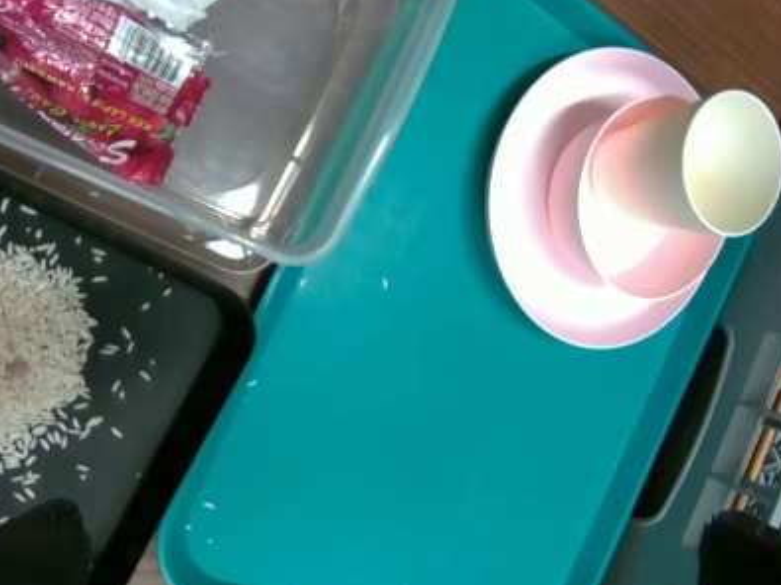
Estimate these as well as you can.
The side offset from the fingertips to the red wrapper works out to thirteen centimetres to the left.
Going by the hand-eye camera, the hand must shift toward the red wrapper up.
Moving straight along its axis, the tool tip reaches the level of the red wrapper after twenty-two centimetres.
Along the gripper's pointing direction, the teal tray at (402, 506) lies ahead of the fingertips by twenty-three centimetres.
